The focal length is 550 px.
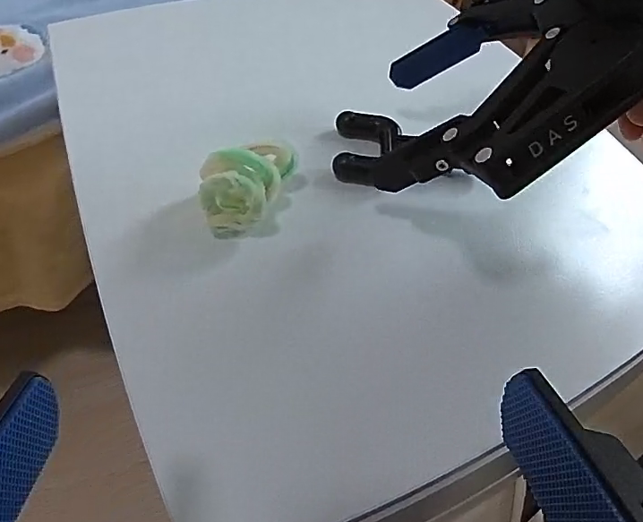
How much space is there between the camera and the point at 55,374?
0.684m

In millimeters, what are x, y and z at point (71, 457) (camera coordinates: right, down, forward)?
(-312, 254, 618)

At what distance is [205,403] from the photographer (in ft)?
0.630

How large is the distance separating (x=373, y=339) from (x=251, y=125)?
0.145 m

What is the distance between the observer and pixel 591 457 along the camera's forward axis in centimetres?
8.0

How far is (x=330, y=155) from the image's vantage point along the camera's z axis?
0.291 meters

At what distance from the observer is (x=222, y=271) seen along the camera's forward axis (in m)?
0.232

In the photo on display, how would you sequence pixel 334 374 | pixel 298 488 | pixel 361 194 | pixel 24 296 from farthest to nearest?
pixel 24 296, pixel 361 194, pixel 334 374, pixel 298 488

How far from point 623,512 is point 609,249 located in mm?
237

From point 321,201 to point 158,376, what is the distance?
0.117 metres

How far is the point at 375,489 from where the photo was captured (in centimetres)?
18.0

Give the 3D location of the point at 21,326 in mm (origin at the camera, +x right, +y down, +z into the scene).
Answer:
(-439, 102, 722)

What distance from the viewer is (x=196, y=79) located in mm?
324

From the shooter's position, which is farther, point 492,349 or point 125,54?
point 125,54

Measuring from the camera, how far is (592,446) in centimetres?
8.3

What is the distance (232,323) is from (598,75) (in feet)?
0.543

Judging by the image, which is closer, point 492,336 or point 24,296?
point 492,336

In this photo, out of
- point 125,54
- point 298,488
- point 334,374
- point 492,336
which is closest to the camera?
point 298,488

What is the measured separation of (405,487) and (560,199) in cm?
19.2

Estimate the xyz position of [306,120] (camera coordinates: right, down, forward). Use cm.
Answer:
(-0.8, -8.0, 30.9)

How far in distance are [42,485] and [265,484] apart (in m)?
0.563

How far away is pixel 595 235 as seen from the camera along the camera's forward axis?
27.9cm

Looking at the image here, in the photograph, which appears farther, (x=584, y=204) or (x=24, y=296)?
(x=24, y=296)
